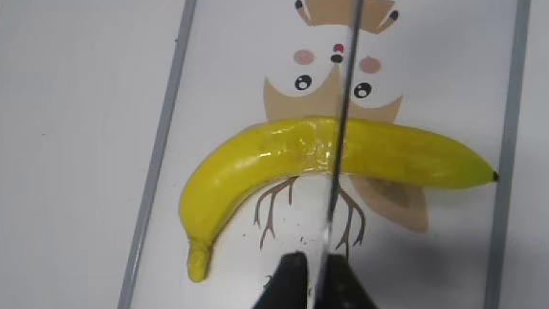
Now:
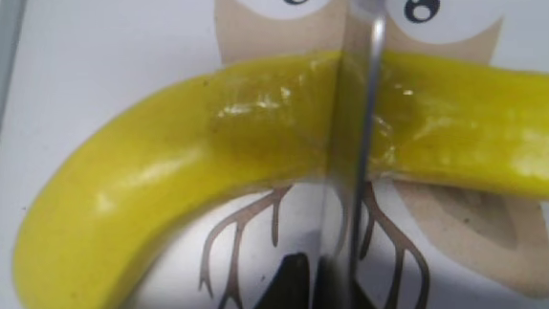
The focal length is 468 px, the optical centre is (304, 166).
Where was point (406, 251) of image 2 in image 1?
[354, 208]
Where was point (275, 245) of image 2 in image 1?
[290, 204]
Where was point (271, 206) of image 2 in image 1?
[288, 185]
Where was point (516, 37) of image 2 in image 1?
[409, 104]
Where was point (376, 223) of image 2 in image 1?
[339, 194]
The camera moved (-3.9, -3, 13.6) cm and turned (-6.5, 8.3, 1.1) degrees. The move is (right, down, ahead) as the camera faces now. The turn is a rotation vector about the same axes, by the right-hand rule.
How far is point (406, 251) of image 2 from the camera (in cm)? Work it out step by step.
Same point in image 1: (354, 208)
Lens distortion: small
With the camera's turn undone = (354, 208) rotated by (6.5, -8.3, -1.1) degrees = (286, 154)
Disparity in x = 286 - 406 = -120 px
Pixels from centre = 286 - 304 = -18 px
Depth = (focal length * move right - pixels from centre * move ahead) / disparity = (468 * (-3.9) - (-18) * 13.6) / (-120) = (-1825.2 - (-244.8)) / (-120) = -1580.4 / (-120) = 13.2 cm
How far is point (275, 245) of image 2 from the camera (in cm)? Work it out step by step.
Same point in image 1: (290, 204)
Lens distortion: small
With the camera's turn undone = (290, 204) rotated by (6.5, -8.3, -1.1) degrees = (222, 152)
Disparity in y = 152 - 245 = -93 px
Pixels from centre = 152 - 166 = -14 px
Depth = (focal length * move down - pixels from centre * move ahead) / disparity = (468 * (-3) - (-14) * 13.6) / (-93) = (-1404 - (-190.4)) / (-93) = -1213.6 / (-93) = 13.0 cm
